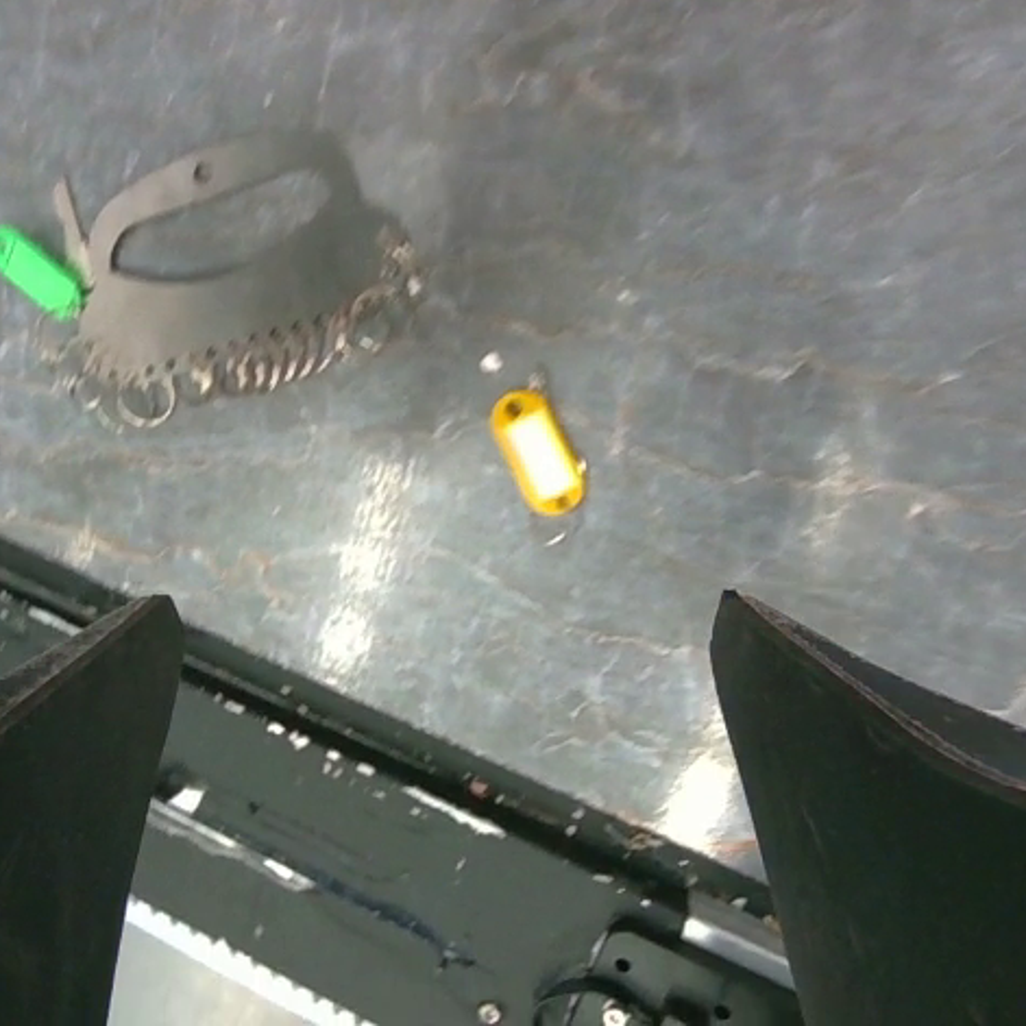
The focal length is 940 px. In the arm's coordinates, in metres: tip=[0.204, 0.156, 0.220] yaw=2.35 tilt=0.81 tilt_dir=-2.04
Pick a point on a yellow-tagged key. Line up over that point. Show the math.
Yellow-tagged key: at (545, 465)
Going straight down, the gripper lands at: (625, 484)
Gap right in the picture ≈ -0.028 m
Gap up in the picture ≈ 0.007 m
Picture right, in the arm's axes = (cos(yaw), sin(yaw)) = (cos(2.35), sin(2.35)) = (-0.703, 0.711)
Picture up, in the arm's axes = (-sin(yaw), cos(yaw)) = (-0.711, -0.703)
Move = gap right * picture right + gap up * picture up = -0.028 * (-0.703, 0.711) + 0.007 * (-0.711, -0.703) = (0.015, -0.025) m
New position = tip + move = (0.204, 0.156) + (0.015, -0.025) = (0.219, 0.131) m
Distance to move = sqrt(0.015^2 + (-0.025)^2) = 0.029 m
Lined up before the move (within 0.02 m)? 0.029 >= 0.02, so no
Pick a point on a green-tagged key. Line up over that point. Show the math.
Green-tagged key: at (27, 264)
Going straight down, the gripper lands at: (625, 484)
Gap right in the picture ≈ -0.253 m
Gap up in the picture ≈ 0.090 m
Picture right, in the arm's axes = (cos(yaw), sin(yaw)) = (cos(2.35), sin(2.35)) = (-0.703, 0.711)
Picture up, in the arm's axes = (-sin(yaw), cos(yaw)) = (-0.711, -0.703)
Move = gap right * picture right + gap up * picture up = -0.253 * (-0.703, 0.711) + 0.090 * (-0.711, -0.703) = (0.114, -0.243) m
New position = tip + move = (0.204, 0.156) + (0.114, -0.243) = (0.318, -0.087) m
Distance to move = sqrt(0.114^2 + (-0.243)^2) = 0.268 m
Lined up before the move (within 0.02 m)? 0.268 >= 0.02, so no
